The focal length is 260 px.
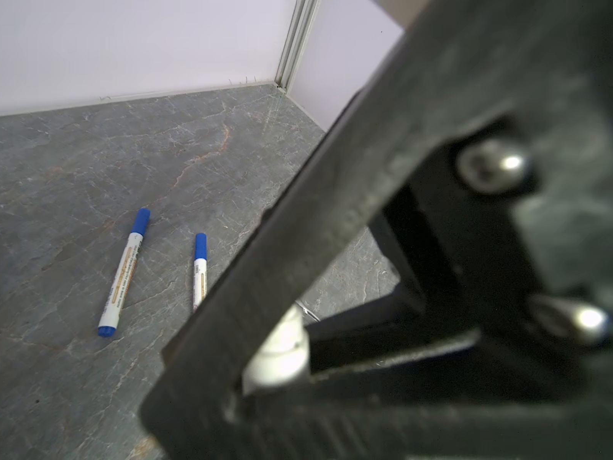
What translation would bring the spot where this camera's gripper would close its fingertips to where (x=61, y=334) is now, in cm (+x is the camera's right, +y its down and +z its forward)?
(-20.8, 3.6, 11.8)

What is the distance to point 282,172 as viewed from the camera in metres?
0.454

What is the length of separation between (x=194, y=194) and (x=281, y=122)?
0.899 ft

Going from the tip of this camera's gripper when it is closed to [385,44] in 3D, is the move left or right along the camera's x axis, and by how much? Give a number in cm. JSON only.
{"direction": "right", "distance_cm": 16.3}

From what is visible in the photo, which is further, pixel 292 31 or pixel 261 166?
pixel 292 31

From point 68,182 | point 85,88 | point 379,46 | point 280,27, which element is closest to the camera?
point 68,182

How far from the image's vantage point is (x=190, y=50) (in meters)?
0.460

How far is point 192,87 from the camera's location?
0.509 m

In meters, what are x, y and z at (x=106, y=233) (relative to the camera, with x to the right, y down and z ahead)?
(-0.225, 0.004, 0.275)

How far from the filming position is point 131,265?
25.8 centimetres

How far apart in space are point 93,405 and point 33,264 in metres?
0.140

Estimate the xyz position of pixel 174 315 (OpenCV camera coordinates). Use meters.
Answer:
(-0.137, 0.083, 0.259)

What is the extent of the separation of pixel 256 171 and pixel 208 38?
0.270 meters

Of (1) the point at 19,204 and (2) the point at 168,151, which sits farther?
(2) the point at 168,151

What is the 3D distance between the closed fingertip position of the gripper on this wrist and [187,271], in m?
0.234

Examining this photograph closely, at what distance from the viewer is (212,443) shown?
0.043m

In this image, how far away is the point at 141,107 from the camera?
0.406 meters

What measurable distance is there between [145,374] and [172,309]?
0.058m

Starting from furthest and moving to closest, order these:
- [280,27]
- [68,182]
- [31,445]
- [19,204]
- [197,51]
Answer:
[280,27]
[197,51]
[68,182]
[19,204]
[31,445]

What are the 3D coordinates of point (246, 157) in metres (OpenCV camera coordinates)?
(-0.106, -0.117, 0.440)

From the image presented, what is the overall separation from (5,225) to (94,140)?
5.78 inches

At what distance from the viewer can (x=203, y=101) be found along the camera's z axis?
1.576 ft

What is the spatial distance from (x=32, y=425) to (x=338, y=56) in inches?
27.65

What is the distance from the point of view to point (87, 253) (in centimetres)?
25.6

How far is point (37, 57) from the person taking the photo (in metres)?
0.315

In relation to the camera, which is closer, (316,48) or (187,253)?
(187,253)

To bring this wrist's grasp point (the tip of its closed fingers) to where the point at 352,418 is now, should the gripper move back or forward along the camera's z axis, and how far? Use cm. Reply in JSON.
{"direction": "back", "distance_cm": 5.3}
